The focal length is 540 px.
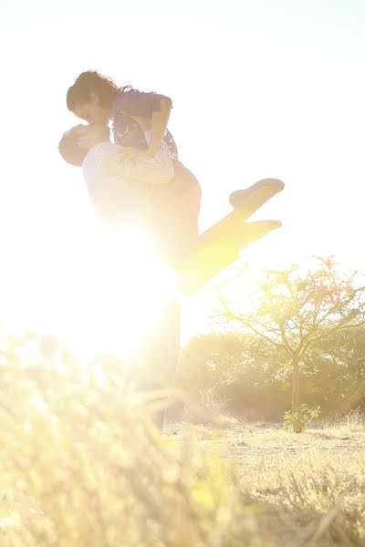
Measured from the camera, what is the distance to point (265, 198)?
3.27 meters

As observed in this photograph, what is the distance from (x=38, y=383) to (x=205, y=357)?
2082 cm

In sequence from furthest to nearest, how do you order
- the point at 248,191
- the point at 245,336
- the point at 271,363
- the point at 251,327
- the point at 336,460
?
the point at 271,363
the point at 245,336
the point at 251,327
the point at 248,191
the point at 336,460

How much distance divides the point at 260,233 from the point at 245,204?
0.23 meters

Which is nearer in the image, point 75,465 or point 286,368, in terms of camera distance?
point 75,465

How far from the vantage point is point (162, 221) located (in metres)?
2.80

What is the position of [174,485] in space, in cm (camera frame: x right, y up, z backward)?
(-2, -44, -111)

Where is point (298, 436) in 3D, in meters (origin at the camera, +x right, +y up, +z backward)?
(1.84, -2.58, -8.56)

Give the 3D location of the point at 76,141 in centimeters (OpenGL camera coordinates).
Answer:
(-64, 80, -328)

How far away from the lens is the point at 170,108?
114 inches

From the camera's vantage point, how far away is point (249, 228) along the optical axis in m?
3.36

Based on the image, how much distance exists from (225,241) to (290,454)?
1.91m

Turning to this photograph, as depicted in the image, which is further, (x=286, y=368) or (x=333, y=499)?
(x=286, y=368)

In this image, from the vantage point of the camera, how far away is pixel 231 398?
20.1 m

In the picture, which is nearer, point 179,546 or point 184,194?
point 179,546

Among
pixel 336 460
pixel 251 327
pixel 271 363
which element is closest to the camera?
pixel 336 460

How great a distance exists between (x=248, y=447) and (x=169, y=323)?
332 cm

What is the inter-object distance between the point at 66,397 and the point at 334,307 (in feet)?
40.8

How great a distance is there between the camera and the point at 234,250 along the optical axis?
321cm

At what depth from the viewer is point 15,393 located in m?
1.21

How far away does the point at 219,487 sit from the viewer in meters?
1.35

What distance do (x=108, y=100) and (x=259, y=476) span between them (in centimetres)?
215

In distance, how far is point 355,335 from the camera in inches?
834
